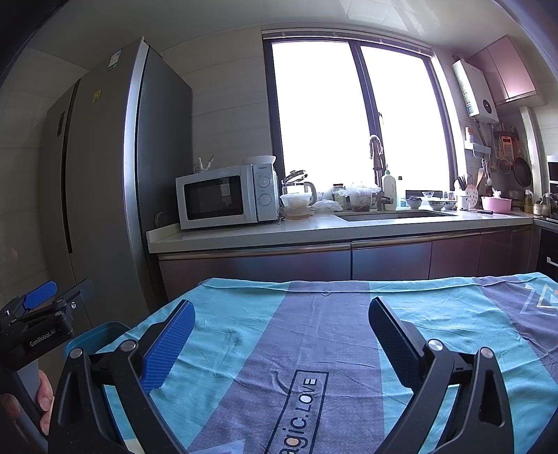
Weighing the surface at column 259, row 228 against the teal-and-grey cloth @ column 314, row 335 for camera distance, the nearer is the teal-and-grey cloth @ column 314, row 335.
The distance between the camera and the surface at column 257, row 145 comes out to 117.0 centimeters.
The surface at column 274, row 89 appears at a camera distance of 114.3 centimeters.
